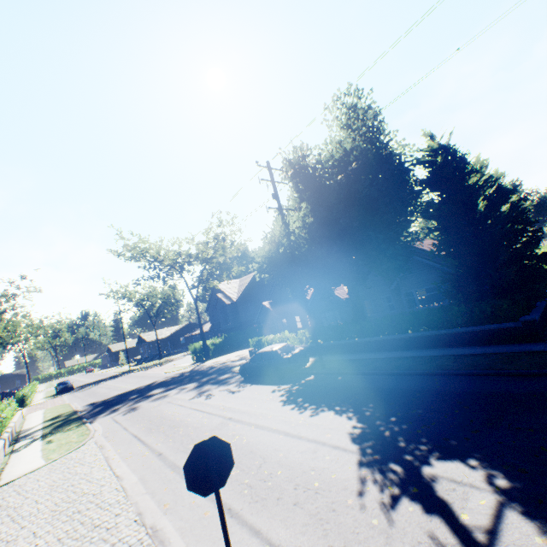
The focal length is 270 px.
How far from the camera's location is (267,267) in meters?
18.8

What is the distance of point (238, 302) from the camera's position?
43.8 metres

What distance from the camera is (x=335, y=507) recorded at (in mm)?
4781

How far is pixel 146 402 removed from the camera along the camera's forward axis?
58.1 ft

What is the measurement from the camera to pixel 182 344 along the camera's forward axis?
223ft

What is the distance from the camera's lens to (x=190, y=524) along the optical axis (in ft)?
17.4

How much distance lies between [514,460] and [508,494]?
92 cm

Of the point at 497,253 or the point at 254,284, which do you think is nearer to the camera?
the point at 497,253

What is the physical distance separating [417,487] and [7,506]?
1129cm

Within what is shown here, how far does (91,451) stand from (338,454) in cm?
1033

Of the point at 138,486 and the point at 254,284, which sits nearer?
the point at 138,486

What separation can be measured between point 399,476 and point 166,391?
725 inches

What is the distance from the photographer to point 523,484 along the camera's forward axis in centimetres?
428

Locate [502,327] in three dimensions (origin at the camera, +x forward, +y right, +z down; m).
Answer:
(10.96, 9.16, 2.18)

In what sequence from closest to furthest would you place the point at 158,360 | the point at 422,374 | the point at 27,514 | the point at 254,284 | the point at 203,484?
1. the point at 203,484
2. the point at 27,514
3. the point at 422,374
4. the point at 254,284
5. the point at 158,360

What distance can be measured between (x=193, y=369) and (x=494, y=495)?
27052mm

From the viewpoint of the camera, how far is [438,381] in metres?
9.15

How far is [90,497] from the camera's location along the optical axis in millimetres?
7215

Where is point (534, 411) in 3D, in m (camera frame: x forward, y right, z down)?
(6.10, 5.83, 3.08)

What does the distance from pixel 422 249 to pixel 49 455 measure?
84.0ft

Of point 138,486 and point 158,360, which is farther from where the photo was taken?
point 158,360

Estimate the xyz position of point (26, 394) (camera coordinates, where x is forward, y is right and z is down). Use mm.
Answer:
(33625, -30315, 14869)

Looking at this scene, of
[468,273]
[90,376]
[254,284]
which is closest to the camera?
[468,273]
